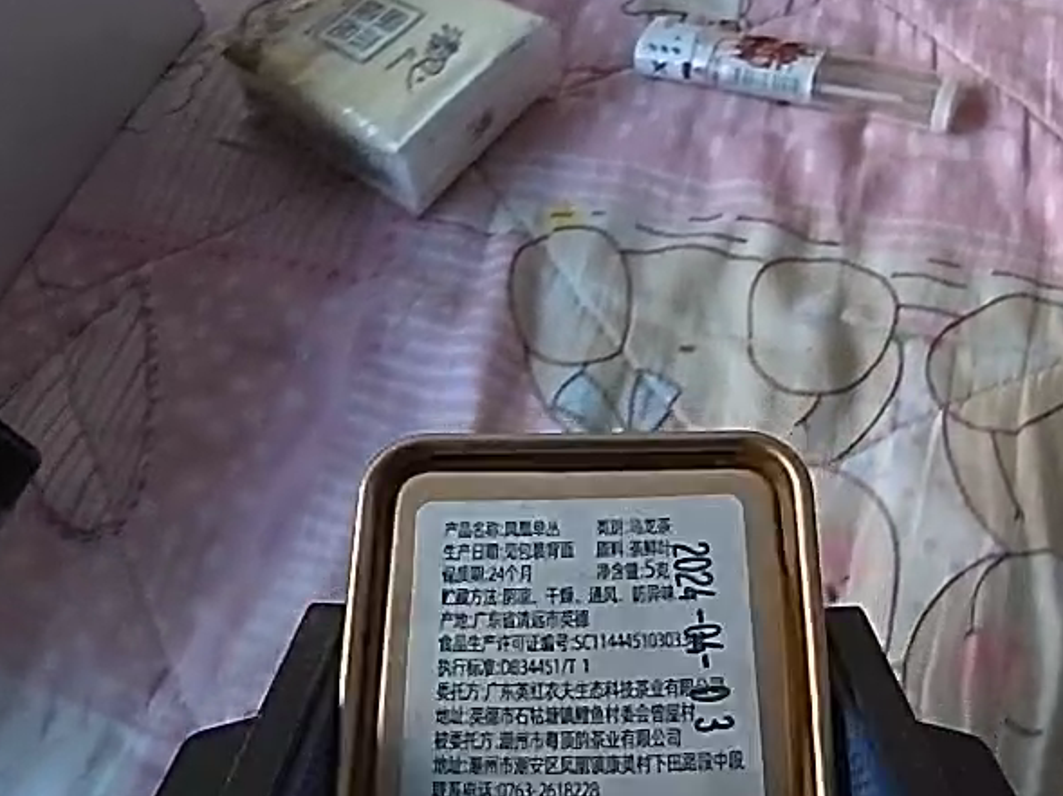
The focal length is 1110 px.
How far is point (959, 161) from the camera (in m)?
0.250
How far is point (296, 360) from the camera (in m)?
0.255
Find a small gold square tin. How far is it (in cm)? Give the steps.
Pixel: (587, 659)
Endpoints: (341, 680), (825, 671)
Size in the image = sqrt((825 - 341)^2 + (680 - 671)^2) = 484 px
Real size ≈ 4.7 cm
Depth = focal length * real size / size in the image = 1110 * 4.7 / 484 = 10.8 cm
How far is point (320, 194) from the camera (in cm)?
28.2
